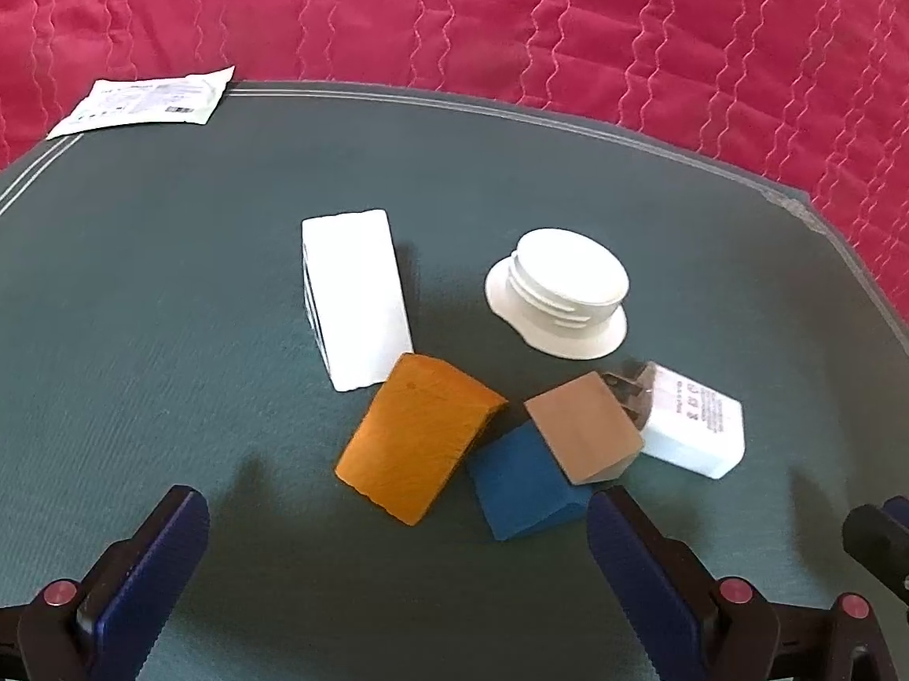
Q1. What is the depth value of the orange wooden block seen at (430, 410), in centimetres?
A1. About 13.4 cm.

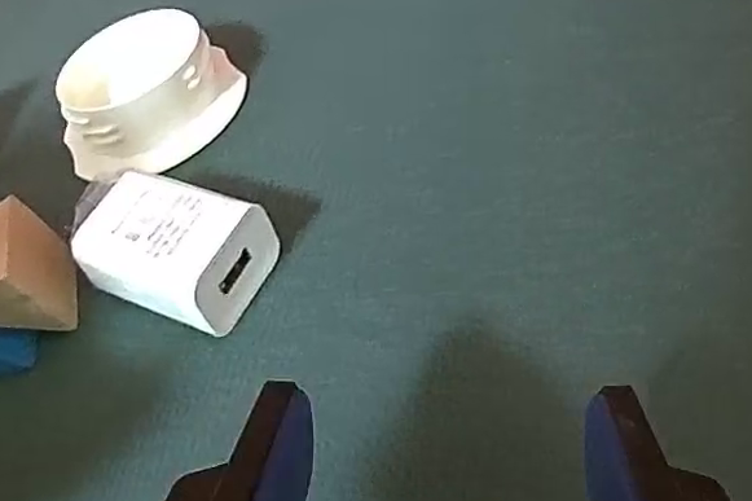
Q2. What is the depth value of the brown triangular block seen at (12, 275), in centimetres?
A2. About 17.4 cm.

